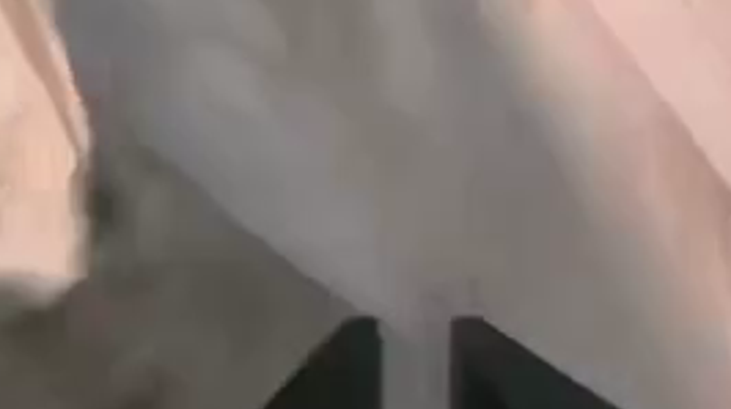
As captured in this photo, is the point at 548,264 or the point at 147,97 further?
the point at 147,97

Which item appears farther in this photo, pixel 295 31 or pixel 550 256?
pixel 295 31

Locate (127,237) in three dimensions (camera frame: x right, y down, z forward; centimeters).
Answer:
(-8.5, 1.2, 31.4)

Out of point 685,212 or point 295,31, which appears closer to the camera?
point 685,212

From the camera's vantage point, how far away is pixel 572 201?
287mm

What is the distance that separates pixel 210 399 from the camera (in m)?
0.29

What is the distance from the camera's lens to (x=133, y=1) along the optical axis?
33.8cm

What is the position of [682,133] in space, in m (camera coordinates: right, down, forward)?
(0.101, -0.023, 0.285)

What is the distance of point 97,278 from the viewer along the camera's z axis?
312 mm

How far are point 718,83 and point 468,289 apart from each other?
10.4 cm

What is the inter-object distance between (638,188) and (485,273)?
2.18 inches

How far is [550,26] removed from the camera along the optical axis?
0.30m

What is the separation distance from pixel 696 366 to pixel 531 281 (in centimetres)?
5.4

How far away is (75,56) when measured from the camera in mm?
337

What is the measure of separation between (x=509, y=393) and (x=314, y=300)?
0.706 ft

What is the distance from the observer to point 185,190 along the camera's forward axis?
0.31 meters

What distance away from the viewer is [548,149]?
0.29 m

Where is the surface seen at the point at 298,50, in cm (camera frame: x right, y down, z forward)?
(-2.4, -5.5, 31.9)

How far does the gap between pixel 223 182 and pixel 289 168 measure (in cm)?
2.4

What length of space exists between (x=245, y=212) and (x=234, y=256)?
16 millimetres

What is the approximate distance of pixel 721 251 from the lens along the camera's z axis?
274mm
